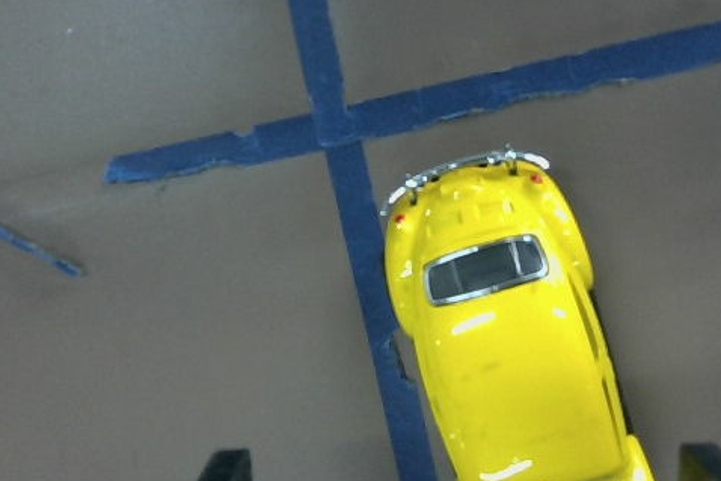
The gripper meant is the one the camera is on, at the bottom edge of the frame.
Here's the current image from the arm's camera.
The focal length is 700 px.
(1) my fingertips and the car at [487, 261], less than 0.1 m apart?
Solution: yes
